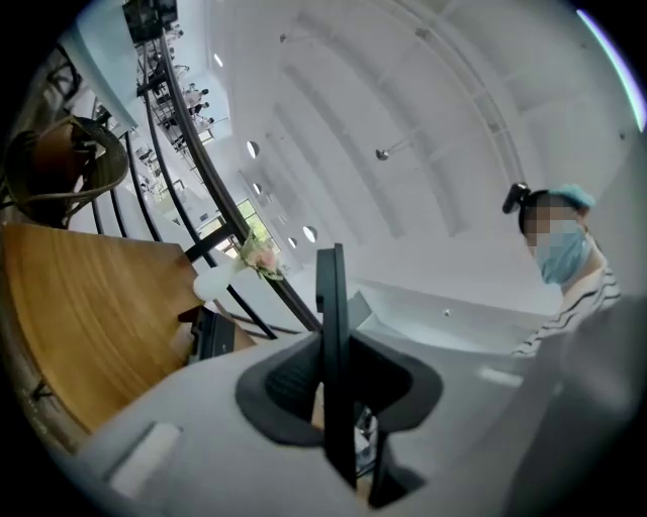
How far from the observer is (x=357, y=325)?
451.7 centimetres
